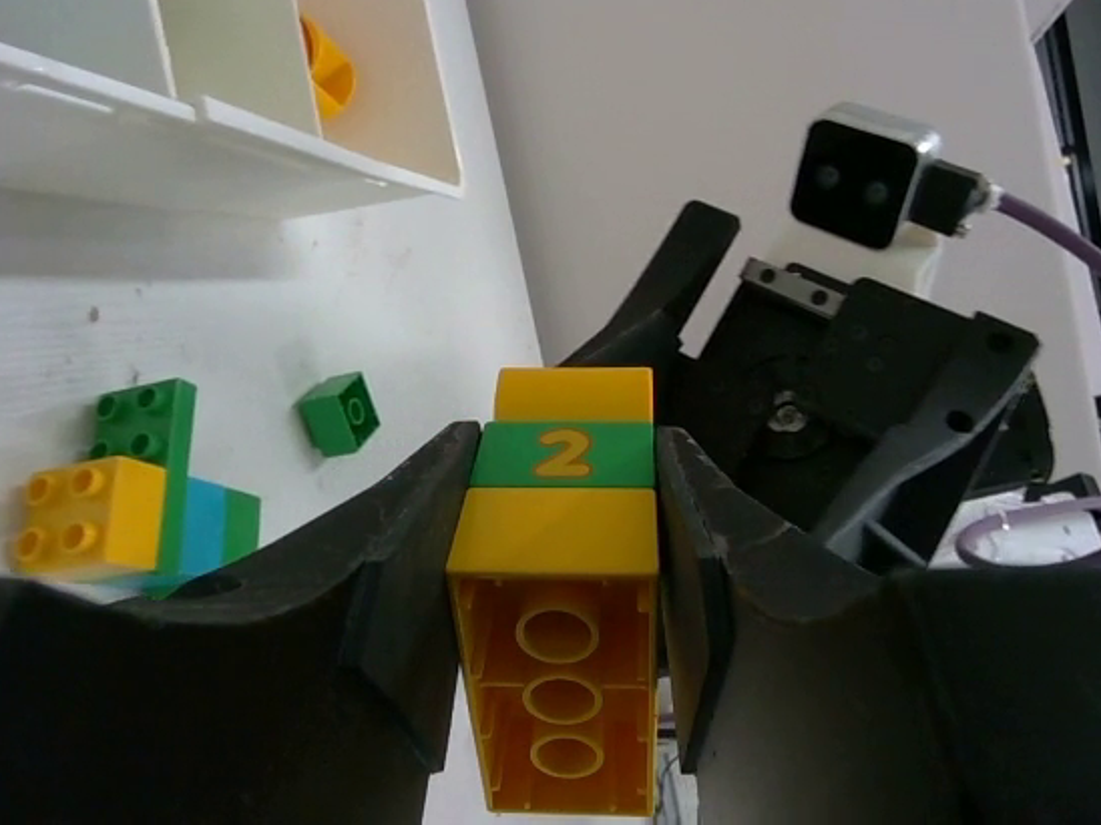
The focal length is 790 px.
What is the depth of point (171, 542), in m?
0.24
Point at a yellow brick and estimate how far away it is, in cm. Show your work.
Pixel: (93, 514)
Edge pixels: (82, 578), (95, 460)
Size in the image = √((95 − 82)² + (578 − 460)²) = 119 px
Real size ≈ 3.4 cm
Depth = focal length × real size ÷ size in the image = 790 × 3.4 ÷ 119 = 22.6 cm
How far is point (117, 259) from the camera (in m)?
0.28
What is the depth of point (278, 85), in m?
0.31
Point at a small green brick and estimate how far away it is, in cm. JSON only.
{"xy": [521, 454], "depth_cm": 13.9}
